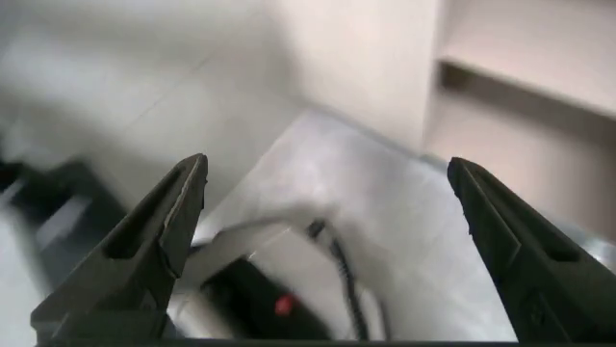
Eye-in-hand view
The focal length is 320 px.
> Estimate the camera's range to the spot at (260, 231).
632 millimeters, roughly.
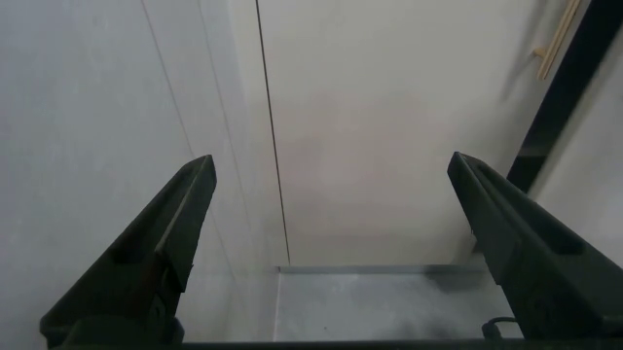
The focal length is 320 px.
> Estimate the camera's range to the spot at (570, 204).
587 millimeters, roughly.
